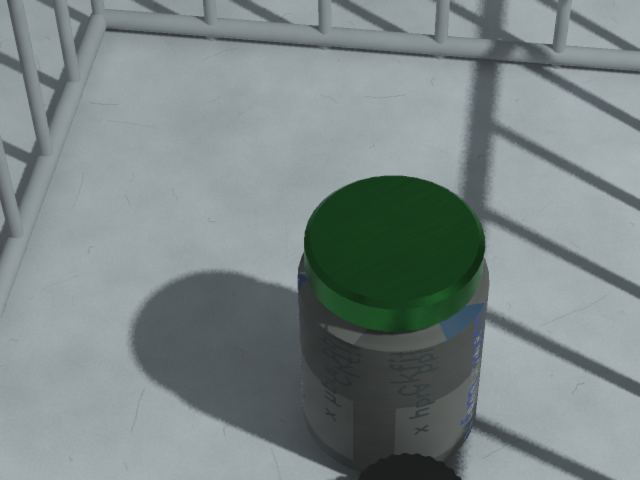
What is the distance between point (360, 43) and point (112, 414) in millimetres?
223

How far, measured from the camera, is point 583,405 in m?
0.564

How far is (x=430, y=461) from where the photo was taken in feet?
1.693

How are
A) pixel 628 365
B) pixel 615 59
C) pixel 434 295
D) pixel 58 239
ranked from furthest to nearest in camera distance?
pixel 615 59, pixel 58 239, pixel 628 365, pixel 434 295

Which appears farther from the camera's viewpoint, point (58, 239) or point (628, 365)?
point (58, 239)

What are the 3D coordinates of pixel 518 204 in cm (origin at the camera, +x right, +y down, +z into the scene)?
(8.3, -1.5, 63.4)

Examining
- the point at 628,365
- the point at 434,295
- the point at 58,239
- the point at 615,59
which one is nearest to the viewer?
the point at 434,295

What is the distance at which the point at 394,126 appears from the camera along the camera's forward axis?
26.24 inches

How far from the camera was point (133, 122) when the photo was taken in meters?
0.671

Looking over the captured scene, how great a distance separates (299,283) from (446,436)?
0.259 feet

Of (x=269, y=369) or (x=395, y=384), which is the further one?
(x=269, y=369)

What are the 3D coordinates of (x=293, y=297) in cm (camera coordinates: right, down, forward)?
(-1.1, 2.3, 60.1)

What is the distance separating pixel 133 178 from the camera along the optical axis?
647 mm

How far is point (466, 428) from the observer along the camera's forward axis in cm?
54.1

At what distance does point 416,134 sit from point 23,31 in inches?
6.95

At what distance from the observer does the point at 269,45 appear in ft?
2.311

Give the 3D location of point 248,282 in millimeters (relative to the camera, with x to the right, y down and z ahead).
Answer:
(-29, 17, 607)

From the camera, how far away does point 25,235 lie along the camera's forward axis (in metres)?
0.614

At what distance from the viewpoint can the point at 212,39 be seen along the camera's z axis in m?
0.706

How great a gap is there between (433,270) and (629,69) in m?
0.243

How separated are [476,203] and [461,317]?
0.151 metres

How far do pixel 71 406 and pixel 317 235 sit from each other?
0.444 ft
